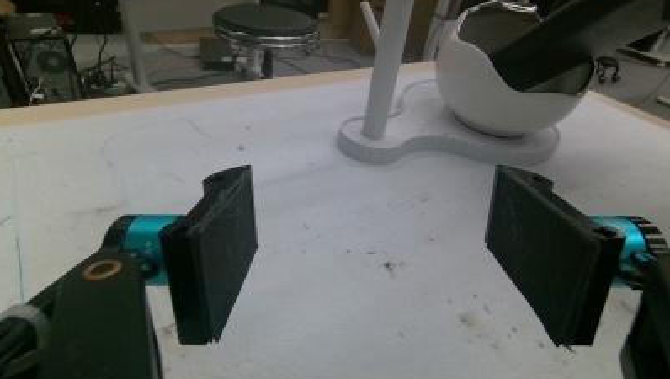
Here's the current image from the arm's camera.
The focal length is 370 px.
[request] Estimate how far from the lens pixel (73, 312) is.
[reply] Around 56 mm.
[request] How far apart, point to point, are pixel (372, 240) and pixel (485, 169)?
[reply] That's roughly 152 mm.
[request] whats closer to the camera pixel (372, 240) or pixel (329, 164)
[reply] Closer: pixel (372, 240)
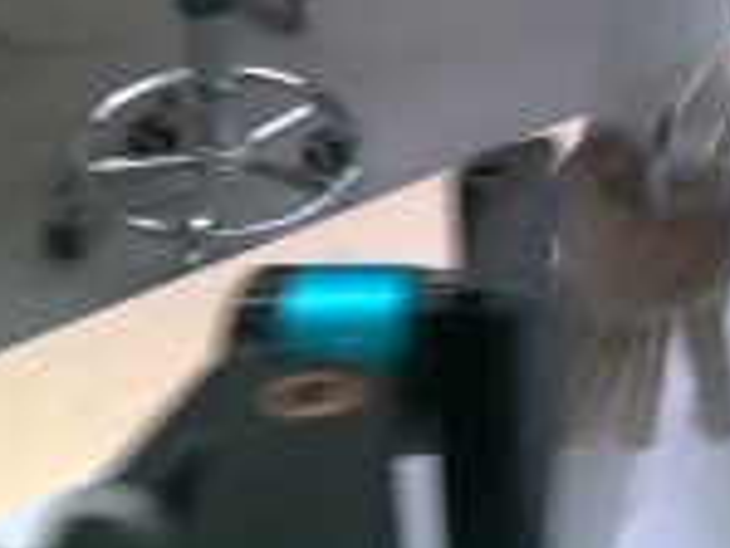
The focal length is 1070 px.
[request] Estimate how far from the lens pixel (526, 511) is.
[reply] Around 92 mm.
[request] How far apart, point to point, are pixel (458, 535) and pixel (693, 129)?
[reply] That's roughly 61 mm.
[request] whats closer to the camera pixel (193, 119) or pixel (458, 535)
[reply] Closer: pixel (458, 535)
